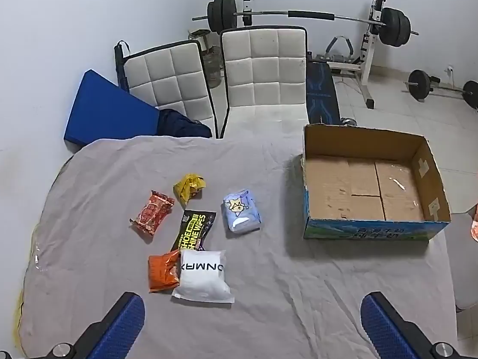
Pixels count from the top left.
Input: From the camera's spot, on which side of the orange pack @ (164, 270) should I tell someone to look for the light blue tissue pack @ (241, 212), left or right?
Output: right
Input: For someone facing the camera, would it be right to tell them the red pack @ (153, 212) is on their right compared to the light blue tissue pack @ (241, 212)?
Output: yes
